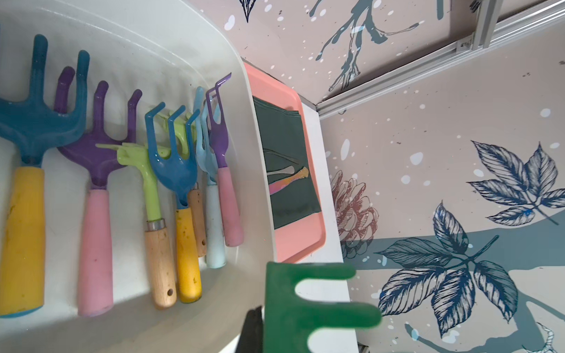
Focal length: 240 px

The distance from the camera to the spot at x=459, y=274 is 25 inches.
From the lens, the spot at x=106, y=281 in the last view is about 8 inches away.
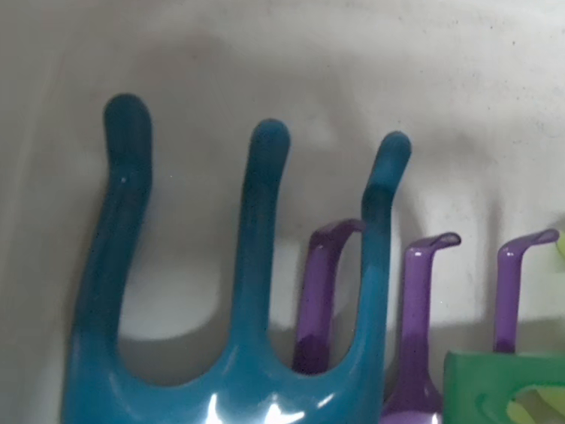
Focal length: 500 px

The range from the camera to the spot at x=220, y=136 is 6 inches.
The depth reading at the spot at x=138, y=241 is 5 inches.
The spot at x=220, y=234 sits 6 inches from the camera.
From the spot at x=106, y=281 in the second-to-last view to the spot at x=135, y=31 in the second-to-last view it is 10 inches.
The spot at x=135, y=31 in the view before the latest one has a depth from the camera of 11 inches.
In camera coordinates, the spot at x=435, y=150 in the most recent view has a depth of 6 inches.
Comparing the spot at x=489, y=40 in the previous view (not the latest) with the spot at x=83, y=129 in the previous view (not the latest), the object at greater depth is the spot at x=489, y=40 in the previous view (not the latest).
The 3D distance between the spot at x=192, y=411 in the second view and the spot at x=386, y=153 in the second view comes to 3 inches.
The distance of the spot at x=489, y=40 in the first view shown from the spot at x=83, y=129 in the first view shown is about 31 inches.
